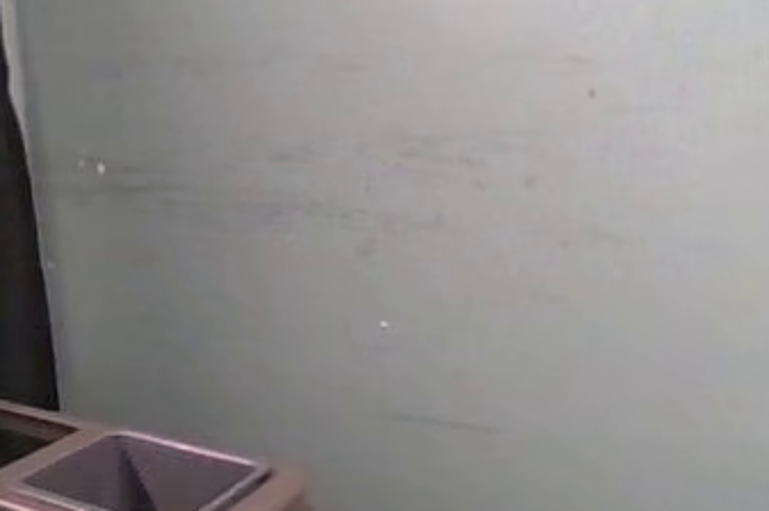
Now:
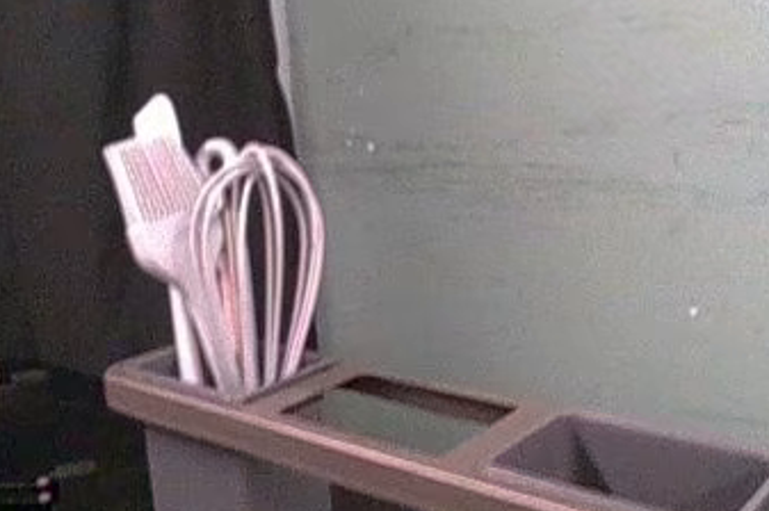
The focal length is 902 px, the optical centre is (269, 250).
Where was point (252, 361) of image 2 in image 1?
out of view
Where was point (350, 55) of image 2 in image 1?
[80, 79]
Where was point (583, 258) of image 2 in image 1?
[291, 276]
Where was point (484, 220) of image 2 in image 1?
[205, 239]
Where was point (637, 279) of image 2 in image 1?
[337, 295]
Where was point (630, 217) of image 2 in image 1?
[330, 238]
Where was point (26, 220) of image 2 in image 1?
out of view
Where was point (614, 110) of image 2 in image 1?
[314, 140]
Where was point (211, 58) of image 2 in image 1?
out of view
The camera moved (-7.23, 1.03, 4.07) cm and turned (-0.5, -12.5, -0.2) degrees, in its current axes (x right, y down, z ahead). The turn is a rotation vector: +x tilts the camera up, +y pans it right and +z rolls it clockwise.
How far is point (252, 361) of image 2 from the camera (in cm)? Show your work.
In image 1: out of view, so can't triangulate
Depth by eye ≈ 32.8 cm
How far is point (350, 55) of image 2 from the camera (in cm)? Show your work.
In image 1: (80, 79)
Lens distortion: small
With the camera's turn undone = (80, 79) rotated by (0.5, 12.5, 0.2) degrees = (280, 74)
Parallax in x = 280 - 350 = -70 px
Pixels from centre = 280 - 269 = 11 px
Depth = (focal length * move right - pixels from centre * move ahead) / parallax = (902 * (-7.23) - 11 * 4.07) / (-70) = (-6521.46 - 44.77) / (-70) = -6566.23 / (-70) = 93.8 cm
